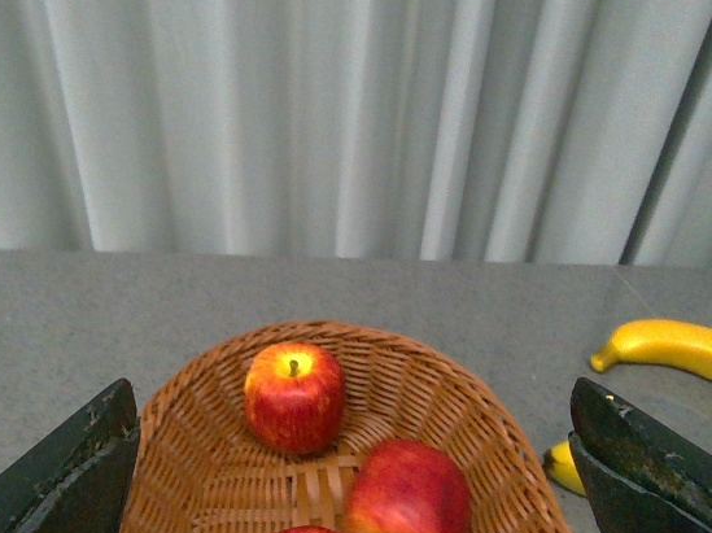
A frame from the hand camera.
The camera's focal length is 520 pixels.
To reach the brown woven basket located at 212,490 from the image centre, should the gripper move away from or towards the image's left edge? Towards
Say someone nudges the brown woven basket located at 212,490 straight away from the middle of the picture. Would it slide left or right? Left
